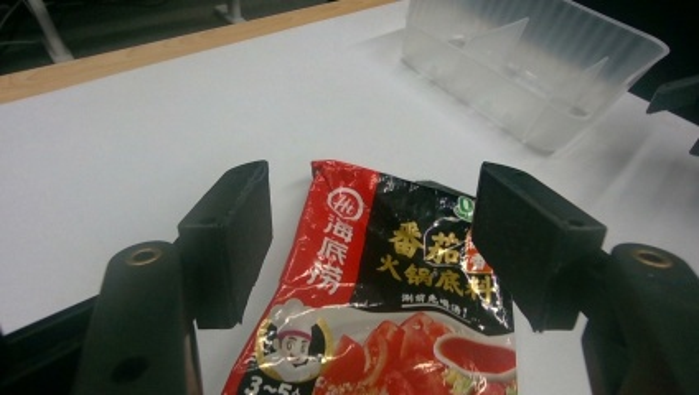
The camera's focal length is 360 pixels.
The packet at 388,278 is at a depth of 22.4 cm.
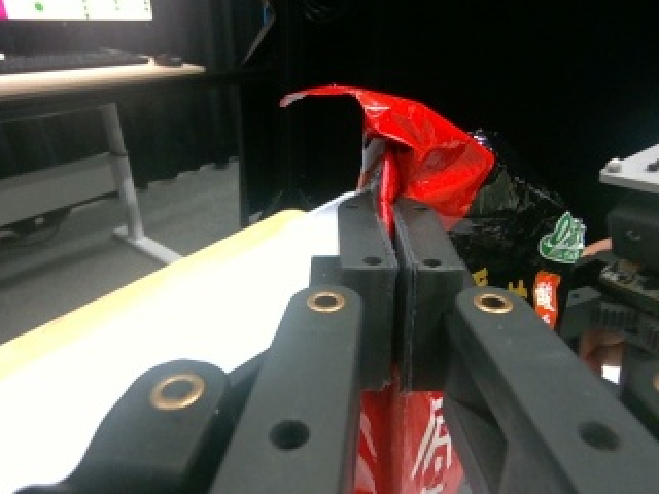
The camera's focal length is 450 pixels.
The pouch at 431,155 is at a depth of 12.3 cm.
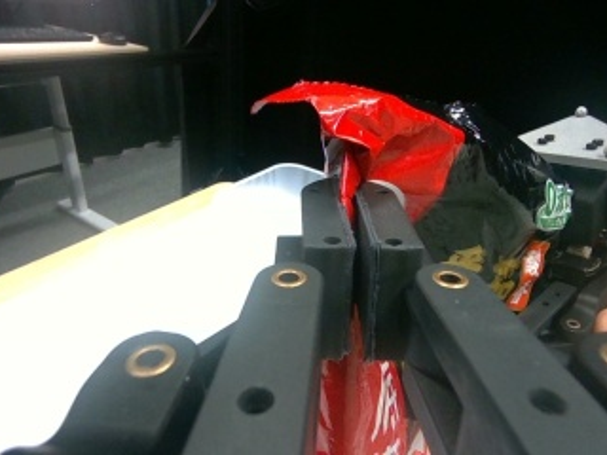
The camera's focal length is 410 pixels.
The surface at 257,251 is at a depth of 47.3 cm.
